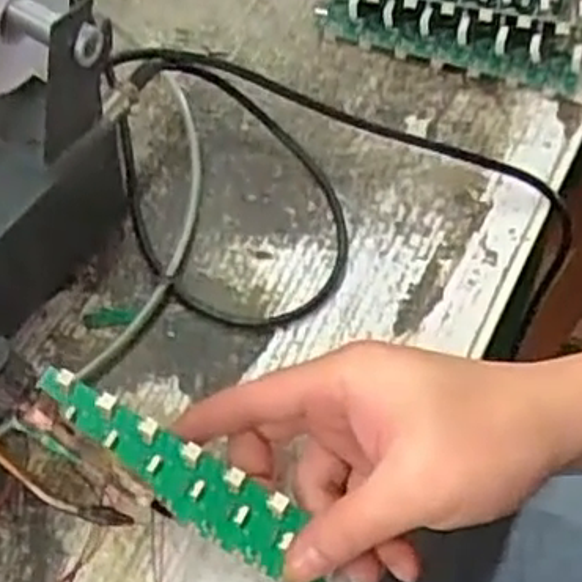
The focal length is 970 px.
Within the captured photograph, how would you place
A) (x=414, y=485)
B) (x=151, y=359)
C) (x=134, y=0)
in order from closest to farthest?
(x=414, y=485) → (x=151, y=359) → (x=134, y=0)

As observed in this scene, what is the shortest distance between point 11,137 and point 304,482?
7.39 inches

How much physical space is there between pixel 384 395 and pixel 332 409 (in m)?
0.03

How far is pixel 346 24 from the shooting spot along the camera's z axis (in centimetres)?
52.8

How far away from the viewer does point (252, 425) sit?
37.4cm

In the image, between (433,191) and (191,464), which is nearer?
(191,464)

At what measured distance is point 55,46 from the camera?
36.7 cm

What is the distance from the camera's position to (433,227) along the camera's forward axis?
0.47 m

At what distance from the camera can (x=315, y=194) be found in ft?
1.57

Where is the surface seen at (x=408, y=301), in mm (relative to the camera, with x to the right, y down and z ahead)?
(53, 5, 453)

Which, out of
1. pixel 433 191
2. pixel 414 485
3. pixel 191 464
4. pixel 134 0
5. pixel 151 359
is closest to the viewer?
pixel 414 485

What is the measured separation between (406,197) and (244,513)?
189 millimetres

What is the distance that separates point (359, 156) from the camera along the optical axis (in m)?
0.49

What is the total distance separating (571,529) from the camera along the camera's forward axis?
50.5 cm

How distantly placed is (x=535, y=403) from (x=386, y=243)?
0.14m

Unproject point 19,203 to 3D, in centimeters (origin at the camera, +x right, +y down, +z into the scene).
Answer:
(-11.0, -3.5, 38.7)

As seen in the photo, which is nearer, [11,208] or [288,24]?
[11,208]

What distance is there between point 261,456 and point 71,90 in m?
0.16

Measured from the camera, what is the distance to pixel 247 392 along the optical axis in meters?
0.37

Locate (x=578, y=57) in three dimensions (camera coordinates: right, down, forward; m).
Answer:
(0.144, -0.117, 0.517)

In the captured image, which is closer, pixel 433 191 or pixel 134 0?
pixel 433 191

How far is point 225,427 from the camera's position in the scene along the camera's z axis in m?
0.38

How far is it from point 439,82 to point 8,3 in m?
0.23
